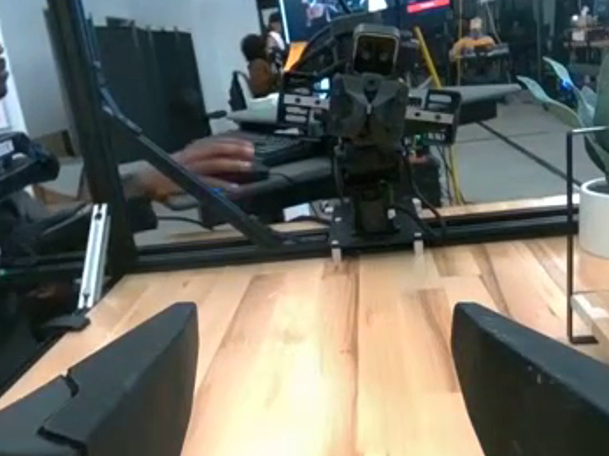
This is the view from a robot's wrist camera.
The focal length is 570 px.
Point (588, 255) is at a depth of 67.3 cm.
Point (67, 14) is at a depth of 72.2 cm.
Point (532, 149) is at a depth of 408.3 cm.
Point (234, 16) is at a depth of 486.0 cm.
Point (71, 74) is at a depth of 74.5 cm.
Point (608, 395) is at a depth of 7.0 cm.
